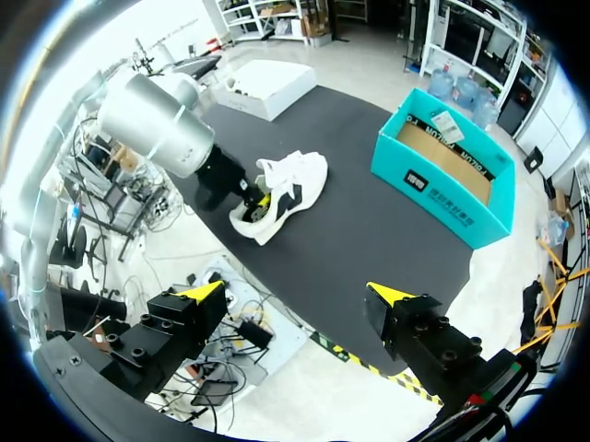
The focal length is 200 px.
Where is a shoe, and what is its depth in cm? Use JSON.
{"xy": [293, 180], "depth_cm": 45.1}
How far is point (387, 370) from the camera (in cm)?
32.4
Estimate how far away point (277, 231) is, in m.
0.497
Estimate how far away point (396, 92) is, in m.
1.684
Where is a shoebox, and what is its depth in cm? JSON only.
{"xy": [433, 154], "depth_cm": 49.1}
